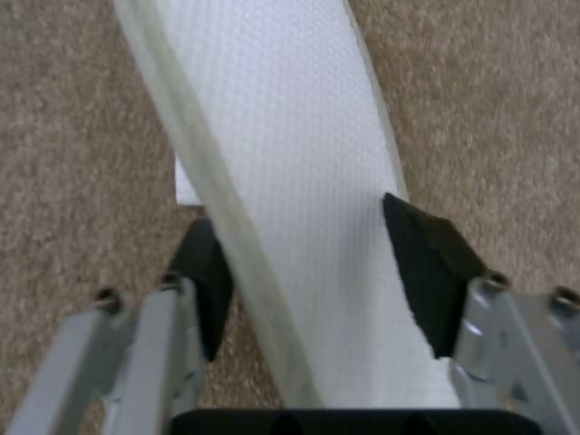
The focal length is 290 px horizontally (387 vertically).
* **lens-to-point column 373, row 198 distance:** 12.1 cm.
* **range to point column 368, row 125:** 12.7 cm.
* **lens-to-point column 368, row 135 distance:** 12.6 cm.
